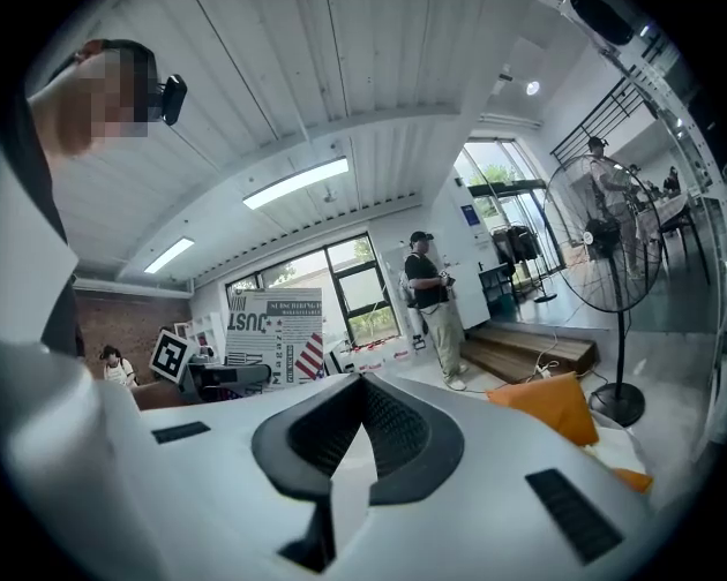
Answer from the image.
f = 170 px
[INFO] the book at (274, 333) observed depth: 0.3m
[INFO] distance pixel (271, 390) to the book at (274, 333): 0.1m
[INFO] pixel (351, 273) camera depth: 3.5m
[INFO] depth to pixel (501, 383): 1.3m
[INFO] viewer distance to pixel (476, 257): 3.0m
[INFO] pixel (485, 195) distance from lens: 3.5m
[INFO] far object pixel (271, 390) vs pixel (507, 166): Pixel (507, 166)
